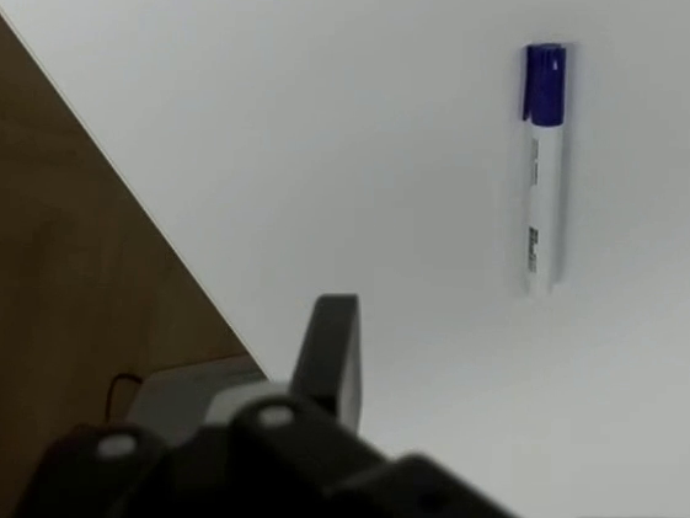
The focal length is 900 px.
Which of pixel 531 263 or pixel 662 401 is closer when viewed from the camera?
pixel 531 263

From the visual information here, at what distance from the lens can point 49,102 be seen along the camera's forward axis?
1240 mm

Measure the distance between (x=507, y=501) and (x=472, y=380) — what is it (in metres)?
0.092

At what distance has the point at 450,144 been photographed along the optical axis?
0.448 meters

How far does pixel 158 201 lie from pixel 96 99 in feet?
0.193

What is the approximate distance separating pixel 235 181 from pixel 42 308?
1.009m

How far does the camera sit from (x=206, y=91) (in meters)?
0.444

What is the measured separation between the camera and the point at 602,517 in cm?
55.4

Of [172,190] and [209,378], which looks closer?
[172,190]

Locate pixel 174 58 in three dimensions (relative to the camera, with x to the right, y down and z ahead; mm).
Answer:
(-81, -96, 437)

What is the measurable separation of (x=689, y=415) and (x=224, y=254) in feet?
0.928

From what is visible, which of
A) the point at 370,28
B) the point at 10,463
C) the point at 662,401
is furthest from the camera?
the point at 10,463

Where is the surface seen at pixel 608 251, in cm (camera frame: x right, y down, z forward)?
(14.1, -0.4, 47.1)

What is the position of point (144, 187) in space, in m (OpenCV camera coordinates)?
(-0.101, -0.037, 0.470)

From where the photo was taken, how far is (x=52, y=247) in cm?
134.2

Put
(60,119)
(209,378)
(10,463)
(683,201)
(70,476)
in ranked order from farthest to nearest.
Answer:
(10,463) > (209,378) > (60,119) > (683,201) > (70,476)

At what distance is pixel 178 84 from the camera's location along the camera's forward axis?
44.3cm

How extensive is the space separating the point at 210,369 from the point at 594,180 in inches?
40.14

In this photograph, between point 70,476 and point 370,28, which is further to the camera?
point 370,28

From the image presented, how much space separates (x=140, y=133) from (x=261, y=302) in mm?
110

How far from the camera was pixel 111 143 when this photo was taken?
1.509ft

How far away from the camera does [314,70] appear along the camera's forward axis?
436 mm

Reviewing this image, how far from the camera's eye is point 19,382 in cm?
145.2
